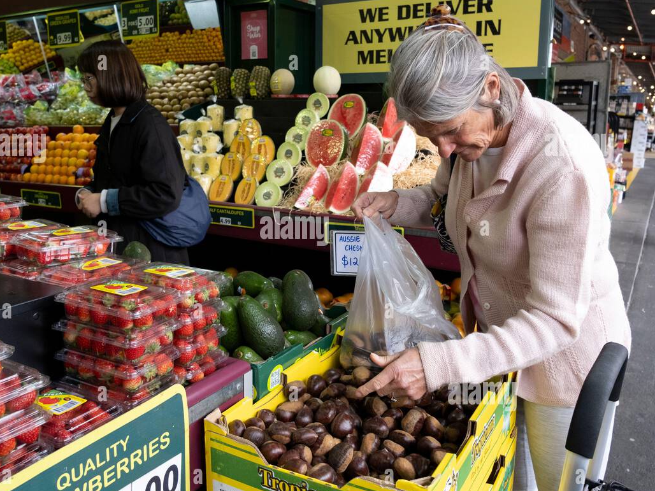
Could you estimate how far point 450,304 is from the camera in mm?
3328

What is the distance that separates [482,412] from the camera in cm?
158

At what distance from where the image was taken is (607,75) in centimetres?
701

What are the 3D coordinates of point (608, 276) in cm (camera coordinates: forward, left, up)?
(161, -72, -8)

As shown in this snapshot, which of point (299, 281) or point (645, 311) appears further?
point (645, 311)

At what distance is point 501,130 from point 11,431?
1.27m

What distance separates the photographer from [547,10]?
4.07 m

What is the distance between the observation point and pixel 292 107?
178 inches

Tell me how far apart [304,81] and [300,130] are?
1.25 m

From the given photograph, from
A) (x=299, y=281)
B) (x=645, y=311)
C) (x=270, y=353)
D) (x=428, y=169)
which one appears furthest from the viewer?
(x=645, y=311)

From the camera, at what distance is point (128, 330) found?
4.71 feet

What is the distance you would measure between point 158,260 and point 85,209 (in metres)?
0.42

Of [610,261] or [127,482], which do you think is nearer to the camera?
[127,482]

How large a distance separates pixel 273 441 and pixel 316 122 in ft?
10.1

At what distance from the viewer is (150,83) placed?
5465 millimetres

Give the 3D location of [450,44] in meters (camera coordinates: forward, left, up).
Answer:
(1.30, -0.25, 0.42)

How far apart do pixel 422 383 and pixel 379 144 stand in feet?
9.04

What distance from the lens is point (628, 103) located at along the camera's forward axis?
17.6 meters

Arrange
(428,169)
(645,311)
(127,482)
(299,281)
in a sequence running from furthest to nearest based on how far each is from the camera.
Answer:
1. (645,311)
2. (428,169)
3. (299,281)
4. (127,482)

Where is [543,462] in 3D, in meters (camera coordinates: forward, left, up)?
(1.79, -0.62, -0.63)

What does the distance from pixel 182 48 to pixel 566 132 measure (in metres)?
5.01

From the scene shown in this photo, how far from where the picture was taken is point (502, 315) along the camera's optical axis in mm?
1697
